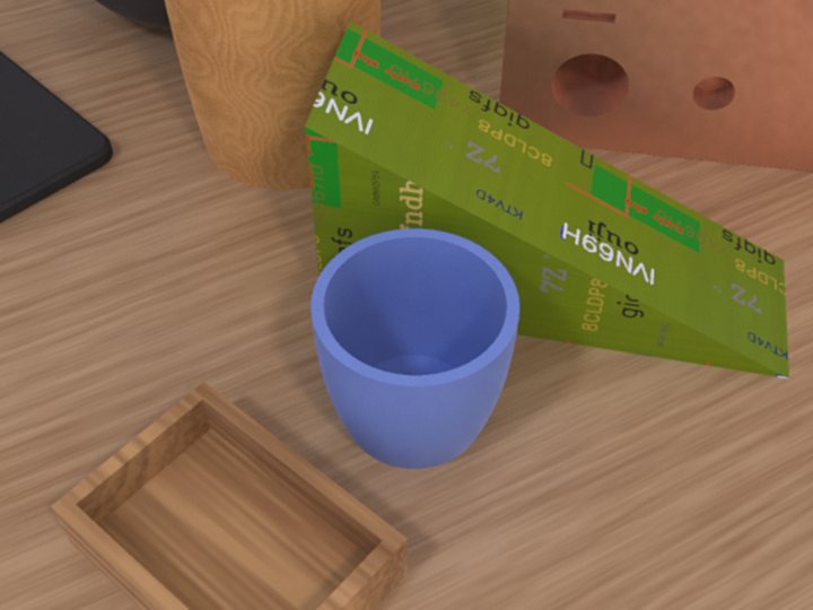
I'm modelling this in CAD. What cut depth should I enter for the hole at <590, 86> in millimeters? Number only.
39
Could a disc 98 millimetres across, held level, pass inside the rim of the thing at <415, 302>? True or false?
False.
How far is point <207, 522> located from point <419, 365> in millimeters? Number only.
93
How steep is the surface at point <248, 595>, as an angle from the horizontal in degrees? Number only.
0
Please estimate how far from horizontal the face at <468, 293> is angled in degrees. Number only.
86
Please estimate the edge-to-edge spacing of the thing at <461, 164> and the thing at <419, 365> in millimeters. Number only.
9
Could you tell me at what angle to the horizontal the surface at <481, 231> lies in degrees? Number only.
90
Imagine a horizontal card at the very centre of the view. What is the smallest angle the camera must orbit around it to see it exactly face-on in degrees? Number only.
41
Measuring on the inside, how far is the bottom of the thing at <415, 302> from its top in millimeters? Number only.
54
